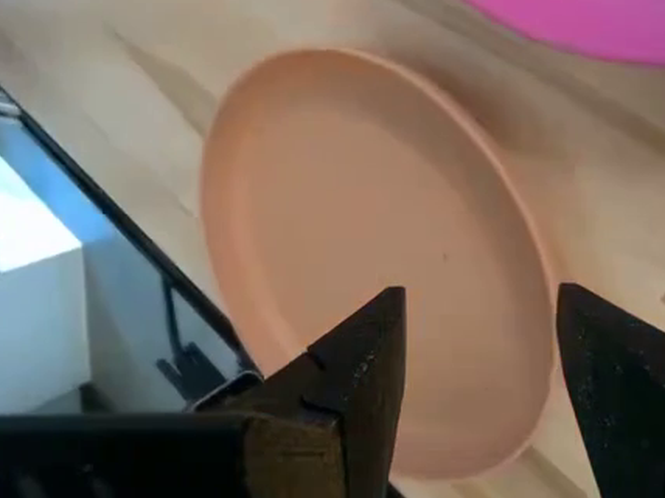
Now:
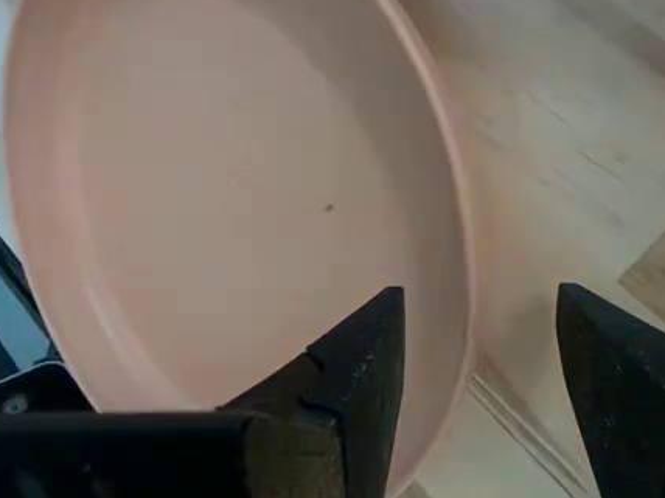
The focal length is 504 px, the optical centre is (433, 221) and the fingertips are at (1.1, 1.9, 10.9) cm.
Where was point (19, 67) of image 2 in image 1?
[212, 164]
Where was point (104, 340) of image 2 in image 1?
[284, 354]
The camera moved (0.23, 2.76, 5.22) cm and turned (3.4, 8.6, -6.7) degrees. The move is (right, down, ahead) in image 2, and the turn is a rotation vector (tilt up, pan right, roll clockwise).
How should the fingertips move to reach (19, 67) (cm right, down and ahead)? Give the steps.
Same point in image 1: (212, 164)
Lens distortion: small
With the camera's turn undone = (212, 164) rotated by (-3.4, -8.6, 6.7) degrees = (124, 159)
Parallax in x = 124 − 19 = 105 px
Pixels from centre = 124 − 433 = -309 px
Depth = (focal length × move right − pixels from centre × move ahead) / parallax = (504 × 0.23 − (-309) × 5.22) / 105 = (115.92 − (-1612.98)) / 105 = 1728.9 / 105 = 16.5 cm
Right of the camera ≈ -13.8 cm
Down from the camera ≈ -5.1 cm
Offset = (right, down, depth) − fingertips = (-13.8, -5.1, 16.5) − (1.1, 1.9, 10.9) = (-14.9, -7.0, 5.6) cm
Is that point where the fingertips would close? no
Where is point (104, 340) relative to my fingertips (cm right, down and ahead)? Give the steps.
Same point in image 1: (284, 354)
Lens distortion: small
With the camera's turn undone = (284, 354) rotated by (-3.4, -8.6, 6.7) degrees = (176, 371)
Parallax in x = 176 − 104 = 72 px
Pixels from centre = 176 − 433 = -257 px
Depth = (focal length × move right − pixels from centre × move ahead) / parallax = (504 × 0.23 − (-257) × 5.22) / 72 = (115.92 − (-1341.54)) / 72 = 1457.46 / 72 = 20.2 cm
Right of the camera ≈ -13.3 cm
Down from the camera ≈ 4.9 cm
Offset = (right, down, depth) − fingertips = (-13.3, 4.9, 20.2) − (1.1, 1.9, 10.9) = (-14.4, 3.0, 9.3) cm
Is that point where the fingertips would close? no
